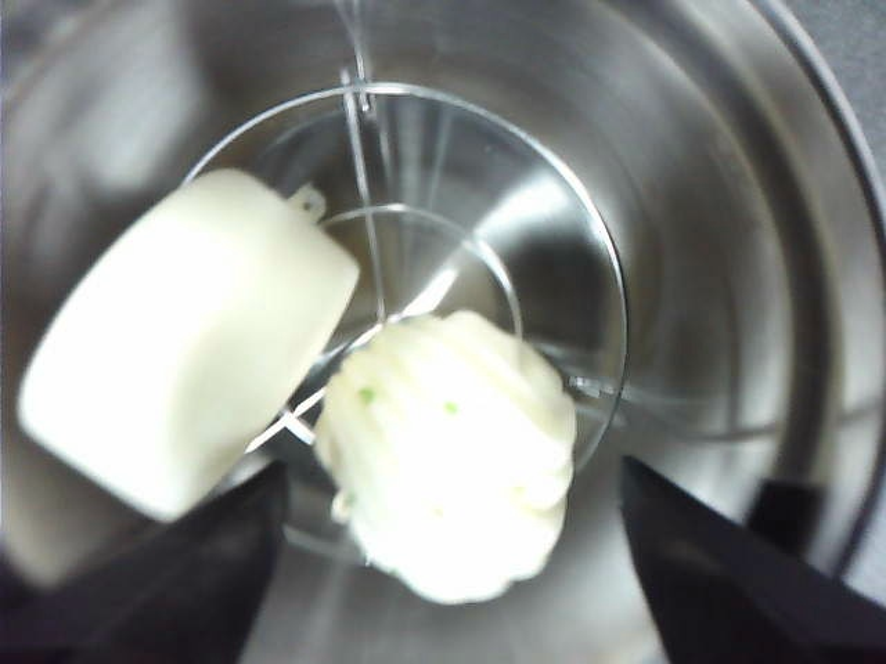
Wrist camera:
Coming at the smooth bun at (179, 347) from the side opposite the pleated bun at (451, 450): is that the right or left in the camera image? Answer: left
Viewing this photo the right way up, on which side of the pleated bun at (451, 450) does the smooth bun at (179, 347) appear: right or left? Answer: left
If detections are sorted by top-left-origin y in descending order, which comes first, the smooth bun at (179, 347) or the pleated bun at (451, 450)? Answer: the pleated bun
